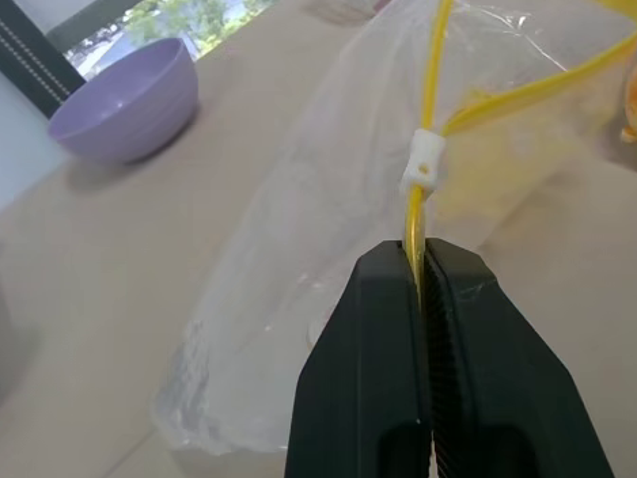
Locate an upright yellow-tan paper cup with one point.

There isn't an upright yellow-tan paper cup in this view.

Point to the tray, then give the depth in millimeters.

I can't find the tray in this picture.

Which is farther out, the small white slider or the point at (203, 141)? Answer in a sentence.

My answer is the point at (203, 141).

